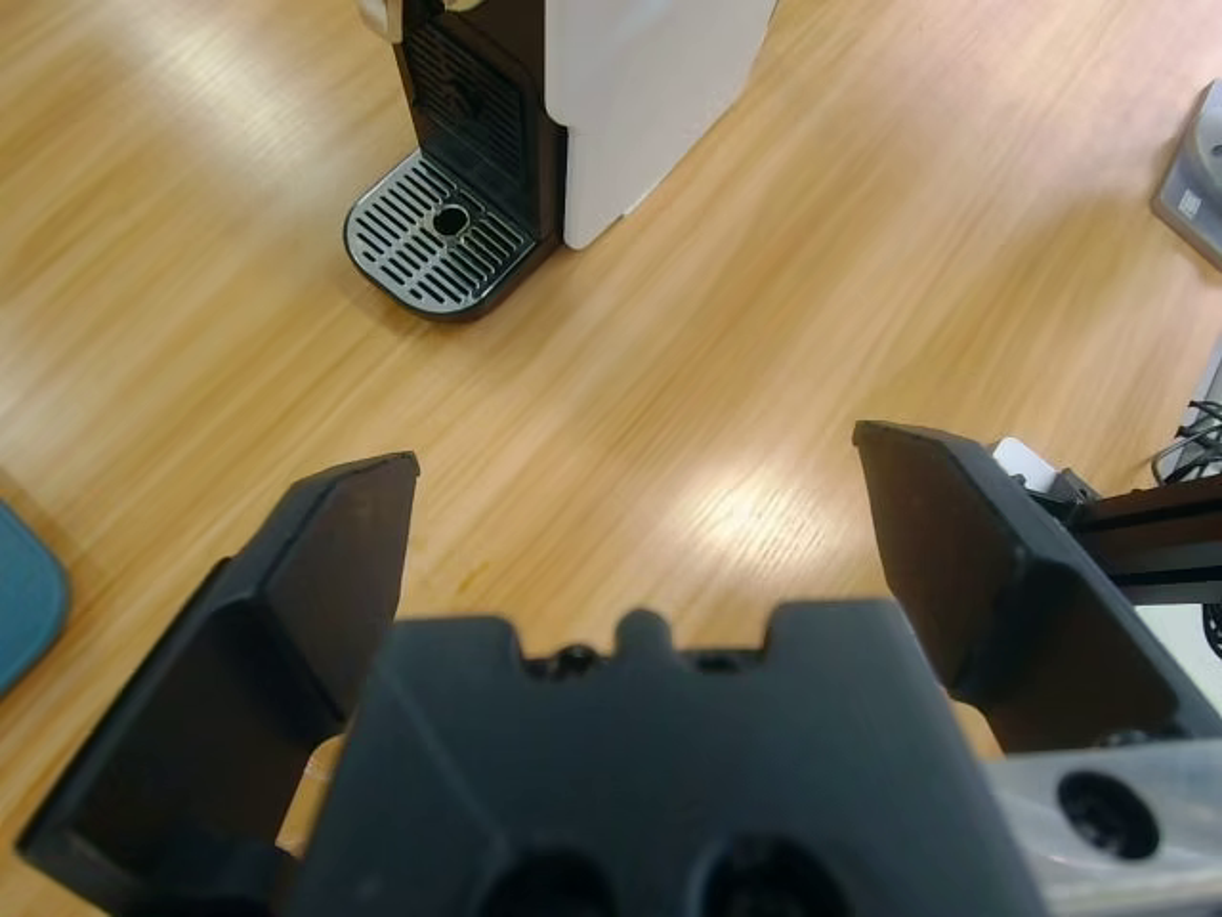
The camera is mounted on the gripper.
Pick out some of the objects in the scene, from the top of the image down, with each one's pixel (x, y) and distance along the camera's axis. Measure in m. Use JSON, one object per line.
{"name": "white coffee machine", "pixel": [541, 125], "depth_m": 0.232}
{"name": "blue object", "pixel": [33, 583], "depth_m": 0.256}

